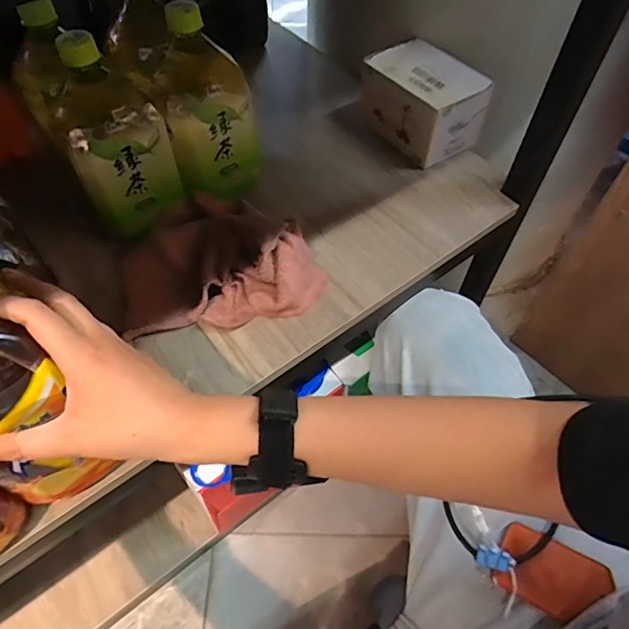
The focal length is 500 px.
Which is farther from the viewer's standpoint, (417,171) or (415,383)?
(417,171)

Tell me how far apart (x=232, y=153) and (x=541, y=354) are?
0.692 metres

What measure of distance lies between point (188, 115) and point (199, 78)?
0.124 ft

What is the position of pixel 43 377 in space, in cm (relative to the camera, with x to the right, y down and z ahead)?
(-16.0, 3.7, 29.1)

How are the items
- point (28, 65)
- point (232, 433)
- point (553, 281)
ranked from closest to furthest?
point (232, 433) → point (28, 65) → point (553, 281)

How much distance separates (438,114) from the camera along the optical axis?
56.1 centimetres

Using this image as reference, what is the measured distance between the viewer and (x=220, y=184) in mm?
555

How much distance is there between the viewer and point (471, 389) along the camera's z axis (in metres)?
0.490

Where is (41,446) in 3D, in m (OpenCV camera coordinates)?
(-0.158, 0.076, 0.286)

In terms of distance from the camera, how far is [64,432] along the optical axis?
0.288 meters

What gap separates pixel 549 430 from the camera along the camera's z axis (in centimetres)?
28.1

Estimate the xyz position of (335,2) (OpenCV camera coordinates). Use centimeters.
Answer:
(3.1, -45.5, 72.5)

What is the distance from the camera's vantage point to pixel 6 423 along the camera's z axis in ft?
0.947

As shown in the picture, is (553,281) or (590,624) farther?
(553,281)

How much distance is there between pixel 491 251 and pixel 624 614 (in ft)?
1.616

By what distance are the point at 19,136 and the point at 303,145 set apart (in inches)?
14.97

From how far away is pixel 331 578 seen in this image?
2.448ft

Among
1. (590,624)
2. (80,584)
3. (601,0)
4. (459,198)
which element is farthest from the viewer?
(80,584)

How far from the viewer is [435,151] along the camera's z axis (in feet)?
1.975

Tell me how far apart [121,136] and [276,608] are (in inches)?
26.09

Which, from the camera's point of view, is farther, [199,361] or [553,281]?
[553,281]

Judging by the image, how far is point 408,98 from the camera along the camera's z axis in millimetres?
590

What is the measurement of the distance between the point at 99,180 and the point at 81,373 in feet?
0.832
